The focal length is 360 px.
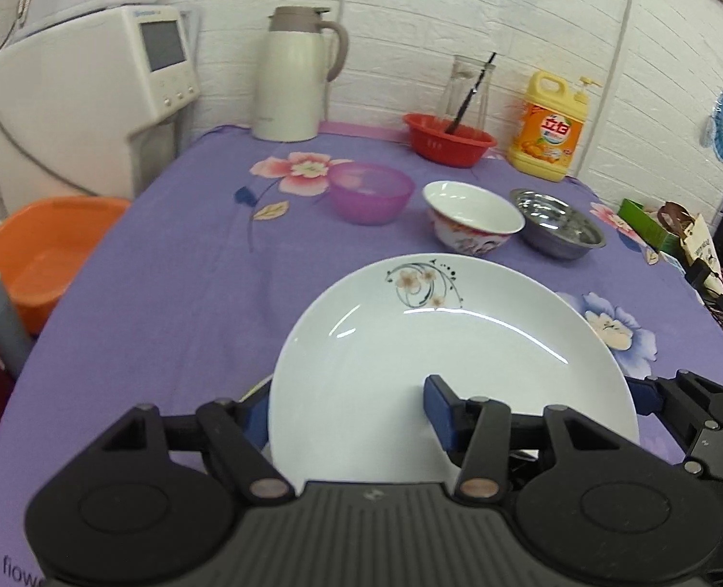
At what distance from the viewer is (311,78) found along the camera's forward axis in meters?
0.533

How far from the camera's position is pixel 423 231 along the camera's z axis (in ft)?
1.302

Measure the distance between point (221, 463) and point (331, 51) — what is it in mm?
710

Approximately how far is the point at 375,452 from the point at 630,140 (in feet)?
3.454

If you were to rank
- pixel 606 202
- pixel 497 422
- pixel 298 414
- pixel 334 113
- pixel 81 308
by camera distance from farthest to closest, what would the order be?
pixel 606 202, pixel 334 113, pixel 81 308, pixel 298 414, pixel 497 422

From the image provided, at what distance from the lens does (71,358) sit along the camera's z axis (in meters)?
0.196

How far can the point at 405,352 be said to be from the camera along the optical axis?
16.8cm

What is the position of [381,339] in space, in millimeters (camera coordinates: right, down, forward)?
(9, 22, 169)

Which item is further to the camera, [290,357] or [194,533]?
[290,357]

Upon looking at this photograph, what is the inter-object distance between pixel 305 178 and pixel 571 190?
22.90 inches

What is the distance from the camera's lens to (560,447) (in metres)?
0.068

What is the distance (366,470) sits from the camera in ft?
0.419

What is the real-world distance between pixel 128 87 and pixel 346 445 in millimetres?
583

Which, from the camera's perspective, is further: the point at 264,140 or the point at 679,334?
the point at 264,140

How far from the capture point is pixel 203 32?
53.2cm

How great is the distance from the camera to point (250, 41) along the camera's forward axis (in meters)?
0.564

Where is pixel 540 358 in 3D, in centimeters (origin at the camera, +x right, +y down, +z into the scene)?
(9.6, 3.5, 17.5)

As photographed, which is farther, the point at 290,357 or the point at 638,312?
the point at 638,312

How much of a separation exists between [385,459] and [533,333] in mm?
109

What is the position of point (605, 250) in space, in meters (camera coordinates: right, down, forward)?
(0.374, -0.068, 0.458)

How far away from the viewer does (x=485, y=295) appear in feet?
0.617

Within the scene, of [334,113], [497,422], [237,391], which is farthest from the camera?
[334,113]

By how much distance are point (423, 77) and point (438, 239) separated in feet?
1.538
